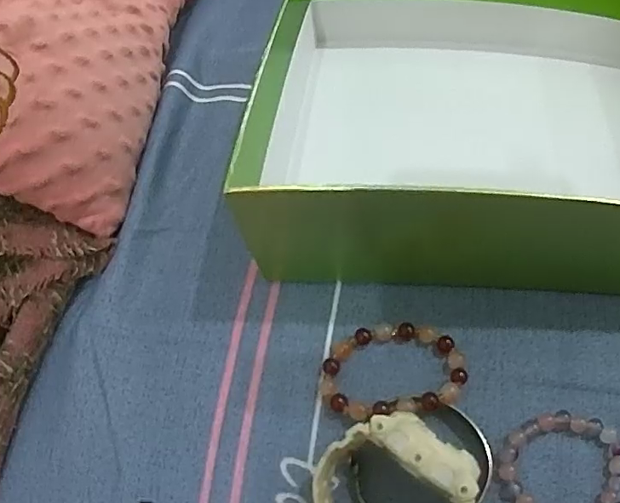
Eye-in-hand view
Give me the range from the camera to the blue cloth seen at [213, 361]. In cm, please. 24 cm
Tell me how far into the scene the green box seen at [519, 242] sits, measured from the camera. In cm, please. 21 cm
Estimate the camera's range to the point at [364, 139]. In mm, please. 304 mm
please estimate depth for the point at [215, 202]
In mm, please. 298 mm
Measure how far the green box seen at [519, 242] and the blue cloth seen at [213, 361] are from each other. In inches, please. 6 in
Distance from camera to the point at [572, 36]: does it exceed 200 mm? Yes
